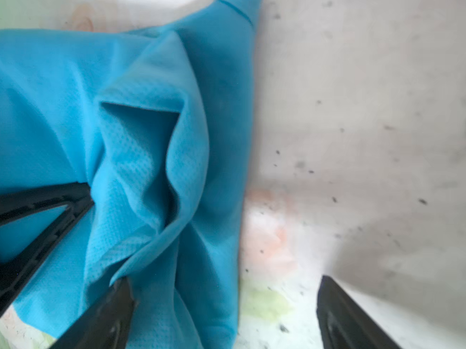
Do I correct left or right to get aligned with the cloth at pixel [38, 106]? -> left
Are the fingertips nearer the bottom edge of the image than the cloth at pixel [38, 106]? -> yes
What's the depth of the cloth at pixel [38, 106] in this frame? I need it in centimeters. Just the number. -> 11.7
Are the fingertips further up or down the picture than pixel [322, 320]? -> up
